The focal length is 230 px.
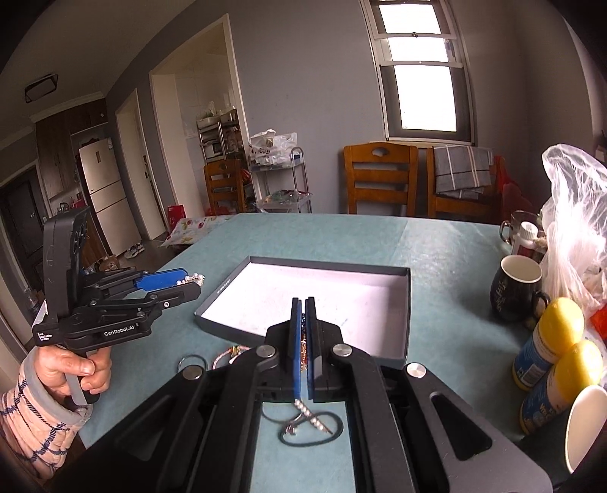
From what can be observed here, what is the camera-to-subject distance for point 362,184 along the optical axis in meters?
1.293

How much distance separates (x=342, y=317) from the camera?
12.71 inches

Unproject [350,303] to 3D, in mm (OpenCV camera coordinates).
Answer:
(76, 84, 345)

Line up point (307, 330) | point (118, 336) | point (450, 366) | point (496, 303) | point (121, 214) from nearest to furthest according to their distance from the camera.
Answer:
1. point (307, 330)
2. point (118, 336)
3. point (450, 366)
4. point (496, 303)
5. point (121, 214)

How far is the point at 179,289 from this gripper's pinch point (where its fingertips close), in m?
0.130

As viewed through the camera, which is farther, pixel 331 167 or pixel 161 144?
pixel 161 144

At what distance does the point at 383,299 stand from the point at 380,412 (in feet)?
1.032

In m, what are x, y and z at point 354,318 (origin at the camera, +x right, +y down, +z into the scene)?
(0.076, 0.100, 0.318)

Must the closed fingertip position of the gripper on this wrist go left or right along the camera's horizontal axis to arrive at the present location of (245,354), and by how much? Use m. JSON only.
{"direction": "left", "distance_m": 0.021}

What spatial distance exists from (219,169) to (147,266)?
1.476 meters

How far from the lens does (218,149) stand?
2.374m

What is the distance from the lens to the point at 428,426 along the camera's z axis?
0.133 ft

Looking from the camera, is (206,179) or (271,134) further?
(206,179)

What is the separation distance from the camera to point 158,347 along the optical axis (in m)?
0.307

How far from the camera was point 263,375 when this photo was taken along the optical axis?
0.069 metres

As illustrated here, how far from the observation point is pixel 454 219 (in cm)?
101.0

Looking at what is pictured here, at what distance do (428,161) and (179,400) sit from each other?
47.35 inches

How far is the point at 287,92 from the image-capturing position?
121.4cm

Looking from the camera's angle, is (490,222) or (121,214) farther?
(121,214)

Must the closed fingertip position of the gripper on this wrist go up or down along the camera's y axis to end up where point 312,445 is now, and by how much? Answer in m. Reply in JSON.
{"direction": "down", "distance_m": 0.159}

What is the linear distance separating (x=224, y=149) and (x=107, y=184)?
190.9 cm

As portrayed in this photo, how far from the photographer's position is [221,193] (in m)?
1.794

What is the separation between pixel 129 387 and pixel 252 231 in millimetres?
511

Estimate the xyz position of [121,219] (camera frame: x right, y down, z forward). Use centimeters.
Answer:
(-264.9, -44.1, 267.9)

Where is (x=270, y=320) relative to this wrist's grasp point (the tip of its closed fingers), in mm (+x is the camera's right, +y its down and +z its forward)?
(-47, 72, 211)

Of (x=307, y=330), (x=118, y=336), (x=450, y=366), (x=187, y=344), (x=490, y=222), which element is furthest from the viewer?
(x=490, y=222)

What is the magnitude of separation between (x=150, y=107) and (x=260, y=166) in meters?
1.740
